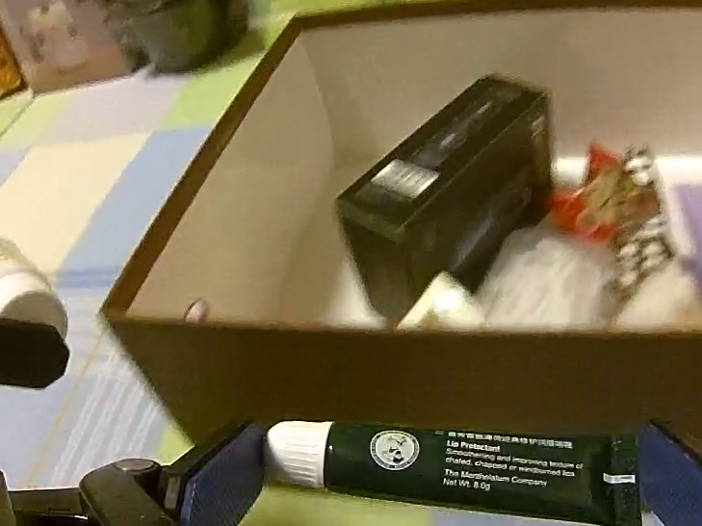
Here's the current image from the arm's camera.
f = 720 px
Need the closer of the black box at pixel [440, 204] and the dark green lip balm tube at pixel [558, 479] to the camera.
The dark green lip balm tube.
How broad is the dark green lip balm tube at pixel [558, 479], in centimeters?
1.5 centimeters.
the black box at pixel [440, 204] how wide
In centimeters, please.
7.3 centimeters.
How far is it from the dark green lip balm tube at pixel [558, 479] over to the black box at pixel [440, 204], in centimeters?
21.1 centimeters.
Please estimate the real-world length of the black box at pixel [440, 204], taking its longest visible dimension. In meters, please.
0.132 meters.
